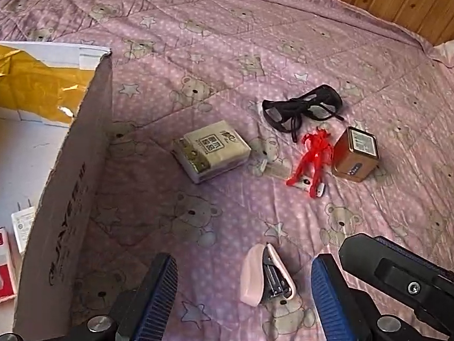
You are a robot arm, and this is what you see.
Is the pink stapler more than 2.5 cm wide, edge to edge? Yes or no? yes
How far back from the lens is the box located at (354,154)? about 39.4 cm
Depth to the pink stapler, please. about 30.2 cm
